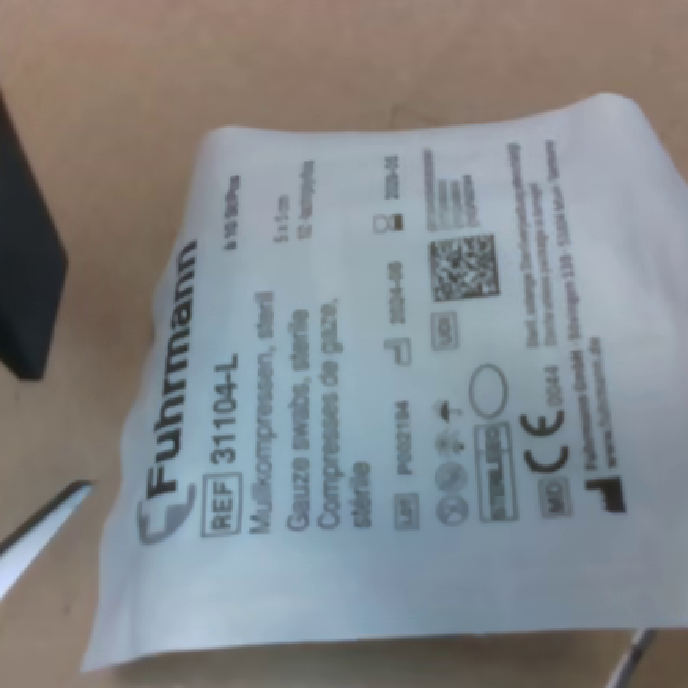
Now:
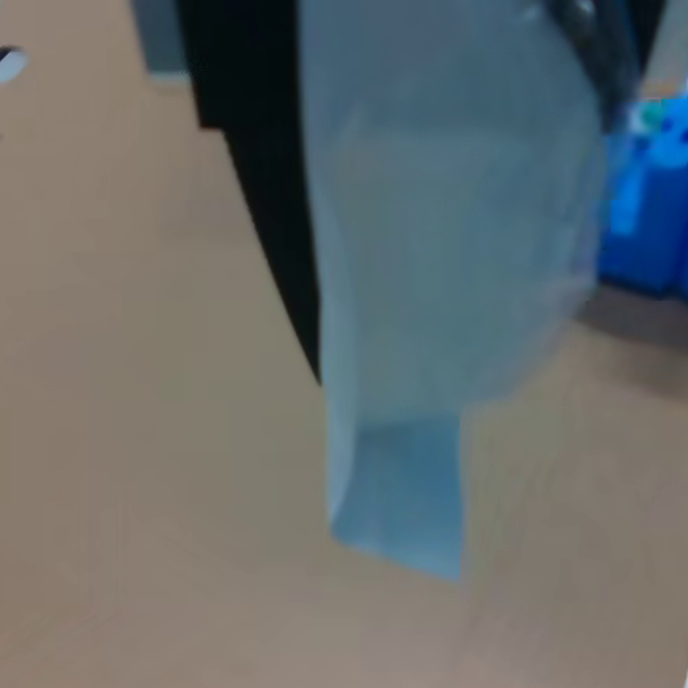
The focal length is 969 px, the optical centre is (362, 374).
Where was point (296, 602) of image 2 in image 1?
out of view
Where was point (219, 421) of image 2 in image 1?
out of view
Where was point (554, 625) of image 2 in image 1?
out of view
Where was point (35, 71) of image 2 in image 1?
out of view
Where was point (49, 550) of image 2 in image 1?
out of view
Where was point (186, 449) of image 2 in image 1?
out of view
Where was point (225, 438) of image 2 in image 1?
out of view
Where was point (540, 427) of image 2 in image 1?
out of view
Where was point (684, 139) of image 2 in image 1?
out of view
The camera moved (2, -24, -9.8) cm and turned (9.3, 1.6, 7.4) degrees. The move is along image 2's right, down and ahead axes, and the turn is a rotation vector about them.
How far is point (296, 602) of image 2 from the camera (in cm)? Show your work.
Same point in image 1: out of view, so can't triangulate
Depth by eye ≈ 36.2 cm
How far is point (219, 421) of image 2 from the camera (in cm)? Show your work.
Same point in image 1: out of view, so can't triangulate
Depth by eye ≈ 40.8 cm
